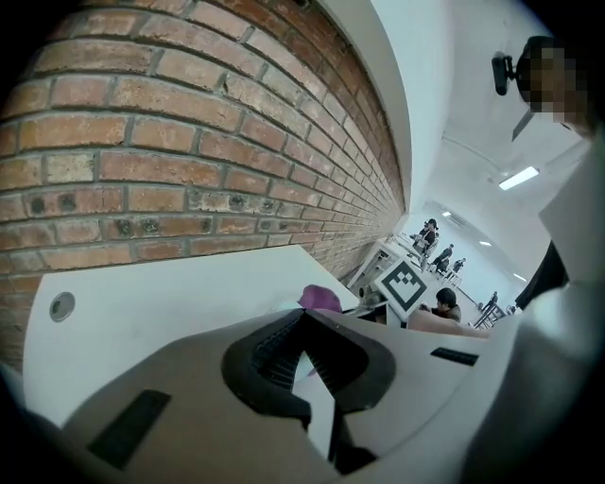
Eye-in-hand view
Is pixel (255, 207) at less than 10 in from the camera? no
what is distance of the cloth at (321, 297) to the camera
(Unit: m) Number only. 0.228
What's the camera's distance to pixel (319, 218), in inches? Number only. 24.7
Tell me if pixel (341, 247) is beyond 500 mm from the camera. yes
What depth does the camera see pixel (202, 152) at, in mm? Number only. 213
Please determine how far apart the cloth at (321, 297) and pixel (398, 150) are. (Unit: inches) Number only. 38.7
